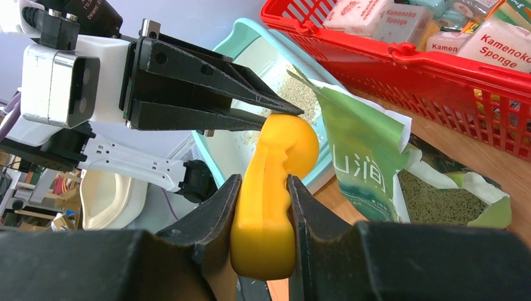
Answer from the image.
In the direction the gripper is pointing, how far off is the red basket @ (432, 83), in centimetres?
17.0 centimetres.
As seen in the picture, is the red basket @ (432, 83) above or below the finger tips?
Above.
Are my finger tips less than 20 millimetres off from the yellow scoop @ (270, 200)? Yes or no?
No.
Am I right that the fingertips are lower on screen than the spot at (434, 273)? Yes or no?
No.
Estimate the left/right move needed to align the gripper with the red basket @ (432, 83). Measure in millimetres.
Right: 198 millimetres.
